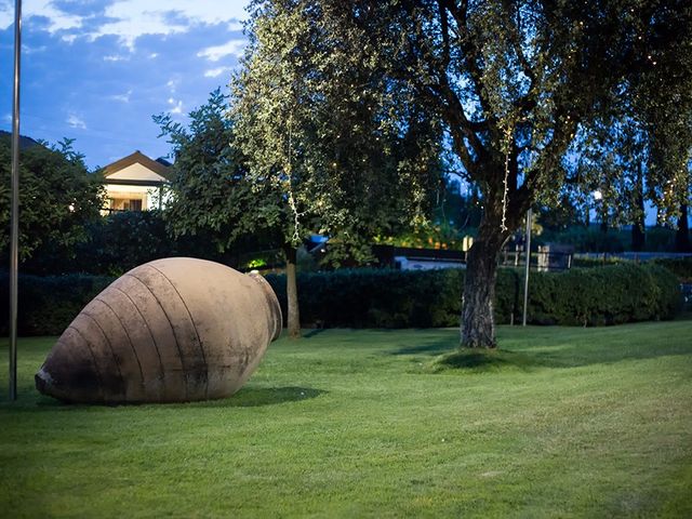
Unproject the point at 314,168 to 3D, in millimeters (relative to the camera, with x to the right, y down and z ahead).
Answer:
(-561, -1606, 18188)

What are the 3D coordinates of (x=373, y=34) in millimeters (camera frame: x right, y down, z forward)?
(446, -3650, 16750)

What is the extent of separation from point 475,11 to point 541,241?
5039 cm

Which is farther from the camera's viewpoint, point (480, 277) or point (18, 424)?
point (480, 277)

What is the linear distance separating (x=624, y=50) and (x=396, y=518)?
36.5 feet

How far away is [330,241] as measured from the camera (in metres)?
28.4

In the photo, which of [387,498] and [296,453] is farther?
[296,453]

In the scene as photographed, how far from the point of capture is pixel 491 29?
15.9 meters

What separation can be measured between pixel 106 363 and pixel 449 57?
27.4 ft

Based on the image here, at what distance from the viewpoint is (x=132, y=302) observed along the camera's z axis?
1188cm

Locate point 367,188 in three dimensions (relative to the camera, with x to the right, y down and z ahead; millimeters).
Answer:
(373, -1251, 18281)

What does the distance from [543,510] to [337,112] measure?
10862 millimetres

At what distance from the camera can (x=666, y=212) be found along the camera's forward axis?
17.1 metres

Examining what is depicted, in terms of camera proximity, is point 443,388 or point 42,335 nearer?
point 443,388

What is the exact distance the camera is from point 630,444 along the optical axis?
9297 millimetres

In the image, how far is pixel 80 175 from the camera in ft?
82.8

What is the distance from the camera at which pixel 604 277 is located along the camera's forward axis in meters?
34.0

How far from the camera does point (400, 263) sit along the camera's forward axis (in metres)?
41.9

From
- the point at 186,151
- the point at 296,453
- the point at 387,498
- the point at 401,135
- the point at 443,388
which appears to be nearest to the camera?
the point at 387,498

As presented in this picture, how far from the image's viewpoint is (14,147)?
13.1 m

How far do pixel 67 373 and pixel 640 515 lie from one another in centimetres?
706

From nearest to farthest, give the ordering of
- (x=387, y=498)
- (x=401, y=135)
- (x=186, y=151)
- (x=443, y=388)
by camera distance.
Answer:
(x=387, y=498), (x=443, y=388), (x=401, y=135), (x=186, y=151)

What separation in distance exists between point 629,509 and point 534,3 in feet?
35.7
